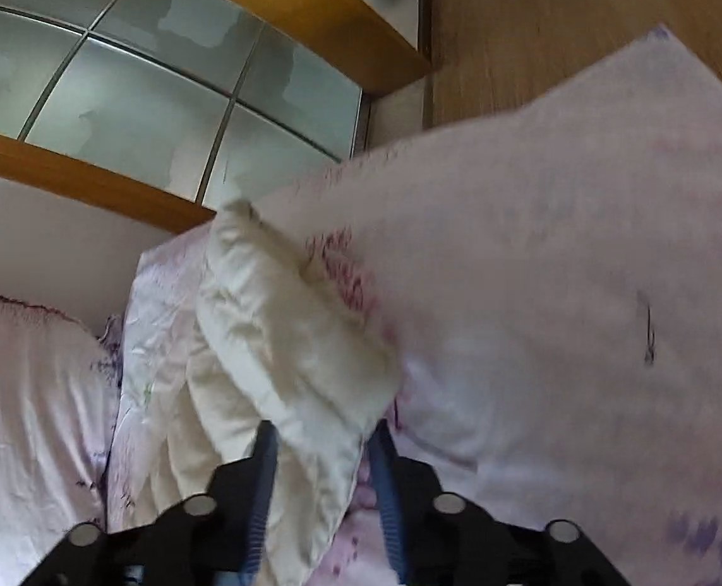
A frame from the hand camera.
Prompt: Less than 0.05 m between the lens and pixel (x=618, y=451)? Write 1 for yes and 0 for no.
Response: 0

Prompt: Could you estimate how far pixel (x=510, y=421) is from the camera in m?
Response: 0.126 m

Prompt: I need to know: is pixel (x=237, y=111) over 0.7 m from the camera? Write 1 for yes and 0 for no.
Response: 1

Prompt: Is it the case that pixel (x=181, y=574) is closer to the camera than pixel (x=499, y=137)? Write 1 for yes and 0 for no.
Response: 1

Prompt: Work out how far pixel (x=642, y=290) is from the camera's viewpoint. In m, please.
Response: 0.107 m

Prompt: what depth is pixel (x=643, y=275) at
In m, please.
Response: 0.107 m

